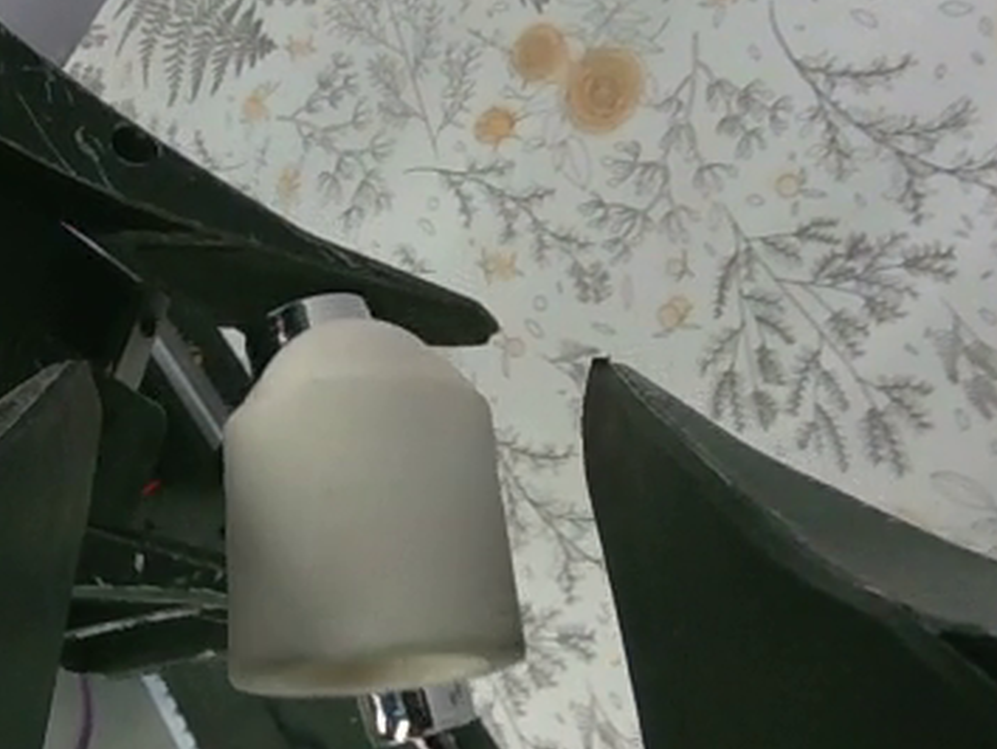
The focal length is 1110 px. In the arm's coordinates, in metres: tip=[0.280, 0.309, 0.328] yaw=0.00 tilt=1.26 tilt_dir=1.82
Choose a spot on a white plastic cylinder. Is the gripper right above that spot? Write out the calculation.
White plastic cylinder: at (367, 527)
Going straight down, the gripper lands at: (337, 393)
Error right in the picture: about 0.016 m
Error up in the picture: about -0.019 m
Picture right, in the arm's axes = (cos(yaw), sin(yaw)) = (cos(0.00), sin(0.00)) = (1.000, 0.000)
Picture up, in the arm's axes = (-sin(yaw), cos(yaw)) = (0.000, 1.000)
Move = error right * picture right + error up * picture up = 0.016 * (1.000, 0.000) + (-0.019) * (0.000, 1.000) = (0.016, -0.019) m
New position = tip + move = (0.280, 0.309) + (0.016, -0.019) = (0.296, 0.290) m
Distance to move = sqrt(0.016^2 + (-0.019)^2) = 0.025 m
Lined up (within 0.02 m)? 0.025 >= 0.02, so no
